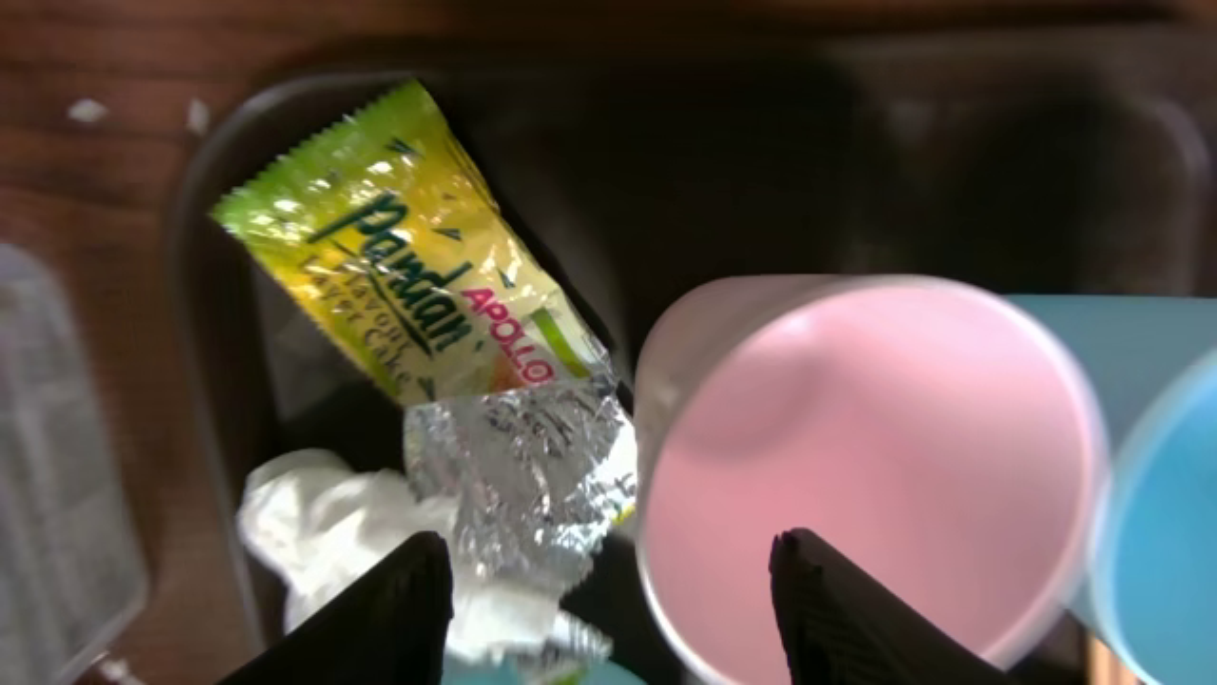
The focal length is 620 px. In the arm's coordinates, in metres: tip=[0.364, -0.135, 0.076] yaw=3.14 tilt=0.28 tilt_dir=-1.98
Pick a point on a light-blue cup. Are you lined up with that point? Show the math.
Light-blue cup: pixel (1138, 339)
Where the gripper would land: (578, 417)
Offset right in the picture ~ 0.105 m
Offset up in the picture ~ 0.030 m
Picture right, in the arm's axes = (cos(yaw), sin(yaw)) = (cos(3.14), sin(3.14)) = (-1.000, 0.002)
Picture up, in the arm's axes = (-sin(yaw), cos(yaw)) = (-0.002, -1.000)
Move = offset right * picture right + offset up * picture up = 0.105 * (-1.000, 0.002) + 0.030 * (-0.002, -1.000) = (-0.105, -0.030) m
New position = tip + move = (0.364, -0.135) + (-0.105, -0.030) = (0.259, -0.165) m
Length of the move = sqrt((-0.105)**2 + (-0.030)**2) = 0.109 m
Lined up (within 0.02 m)? 0.109 >= 0.02, so no
